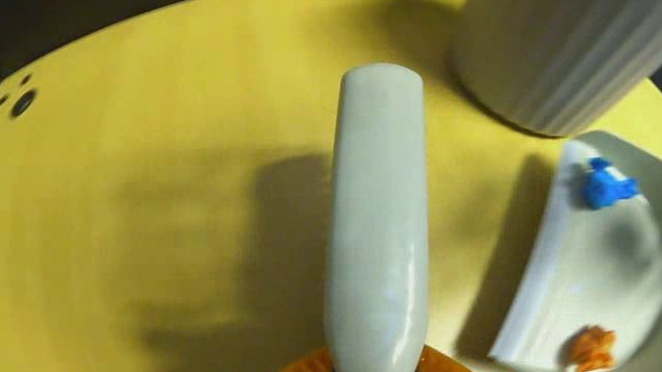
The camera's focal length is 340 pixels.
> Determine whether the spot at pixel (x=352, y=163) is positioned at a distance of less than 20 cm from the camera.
Yes
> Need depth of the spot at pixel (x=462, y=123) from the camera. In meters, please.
Approximately 0.250 m
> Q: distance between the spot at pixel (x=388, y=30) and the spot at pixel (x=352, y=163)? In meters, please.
Approximately 0.249 m
